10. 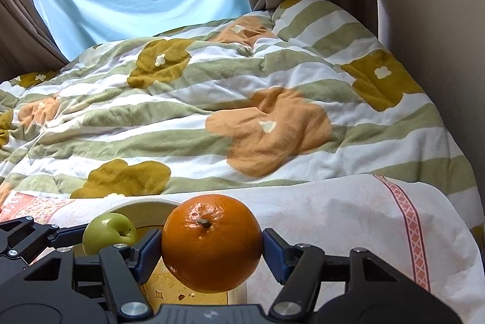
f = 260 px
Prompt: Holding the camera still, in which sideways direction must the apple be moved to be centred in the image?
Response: right

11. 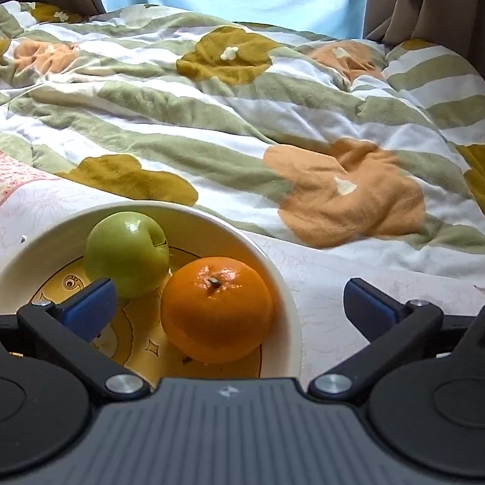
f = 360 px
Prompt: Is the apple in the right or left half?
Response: left

